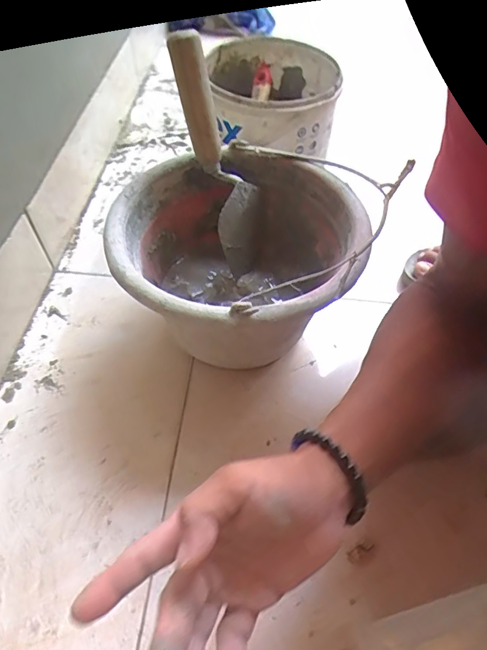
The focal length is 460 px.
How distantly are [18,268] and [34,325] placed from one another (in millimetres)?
69

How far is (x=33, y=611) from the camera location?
0.379 m

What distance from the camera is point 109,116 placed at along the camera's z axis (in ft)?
2.511

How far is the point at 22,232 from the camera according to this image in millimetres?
525

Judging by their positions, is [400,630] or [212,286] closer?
[400,630]

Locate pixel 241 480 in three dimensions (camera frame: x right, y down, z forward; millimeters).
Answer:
(-1, 85, 254)

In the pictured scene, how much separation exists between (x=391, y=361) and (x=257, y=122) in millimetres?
331

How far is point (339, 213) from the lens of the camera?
48.5cm

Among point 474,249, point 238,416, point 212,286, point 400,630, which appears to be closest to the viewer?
point 400,630

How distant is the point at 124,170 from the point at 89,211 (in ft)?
0.378

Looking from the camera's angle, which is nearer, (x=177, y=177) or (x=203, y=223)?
(x=177, y=177)

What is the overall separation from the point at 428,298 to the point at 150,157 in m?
0.536

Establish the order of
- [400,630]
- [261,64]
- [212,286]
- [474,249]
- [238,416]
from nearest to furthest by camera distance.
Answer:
[400,630] < [474,249] < [238,416] < [212,286] < [261,64]

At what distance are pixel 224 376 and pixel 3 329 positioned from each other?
249 mm

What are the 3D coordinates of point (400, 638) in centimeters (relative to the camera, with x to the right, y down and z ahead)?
(8.2, 16.3, 24.0)

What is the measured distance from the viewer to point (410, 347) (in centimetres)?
35.3

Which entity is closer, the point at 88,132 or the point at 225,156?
the point at 225,156

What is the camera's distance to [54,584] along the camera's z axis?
388 millimetres

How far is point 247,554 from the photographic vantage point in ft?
0.866

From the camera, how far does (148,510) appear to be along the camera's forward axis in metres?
0.424

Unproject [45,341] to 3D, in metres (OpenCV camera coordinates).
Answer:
(-0.230, 0.019, 0.536)

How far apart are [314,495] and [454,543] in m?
0.248

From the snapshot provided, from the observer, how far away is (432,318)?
0.371m
